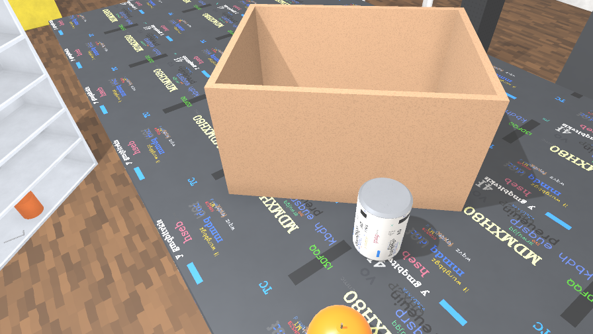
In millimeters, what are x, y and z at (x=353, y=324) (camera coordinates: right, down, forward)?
(64, 178, 423)

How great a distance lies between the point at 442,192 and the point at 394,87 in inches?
11.60

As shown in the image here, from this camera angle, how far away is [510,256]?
1.837ft

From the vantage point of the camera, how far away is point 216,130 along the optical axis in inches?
22.29

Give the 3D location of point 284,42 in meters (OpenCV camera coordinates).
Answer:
(-0.024, -0.253, 0.762)

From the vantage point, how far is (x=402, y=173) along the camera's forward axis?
580mm

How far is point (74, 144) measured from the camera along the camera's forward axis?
1.503 m

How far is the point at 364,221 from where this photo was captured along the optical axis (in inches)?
20.17

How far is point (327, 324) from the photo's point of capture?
1.393 ft

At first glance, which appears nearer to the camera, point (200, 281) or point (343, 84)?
point (200, 281)

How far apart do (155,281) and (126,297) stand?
0.316 feet

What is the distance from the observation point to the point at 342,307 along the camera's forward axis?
0.445 m

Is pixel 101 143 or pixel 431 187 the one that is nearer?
pixel 431 187

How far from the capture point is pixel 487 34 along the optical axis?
1774 millimetres

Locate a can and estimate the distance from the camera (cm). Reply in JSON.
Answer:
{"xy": [381, 218], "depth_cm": 48.9}

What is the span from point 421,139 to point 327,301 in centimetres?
26.4

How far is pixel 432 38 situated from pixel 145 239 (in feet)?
3.750

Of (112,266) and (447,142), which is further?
(112,266)
